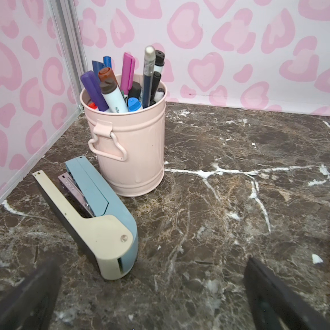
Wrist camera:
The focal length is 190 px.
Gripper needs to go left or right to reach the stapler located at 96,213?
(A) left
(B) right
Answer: (A)
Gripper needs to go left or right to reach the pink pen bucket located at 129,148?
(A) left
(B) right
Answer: (A)
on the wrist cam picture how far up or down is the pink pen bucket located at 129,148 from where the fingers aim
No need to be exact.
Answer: 8 mm up
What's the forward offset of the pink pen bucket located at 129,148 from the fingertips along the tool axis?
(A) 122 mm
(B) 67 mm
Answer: (A)
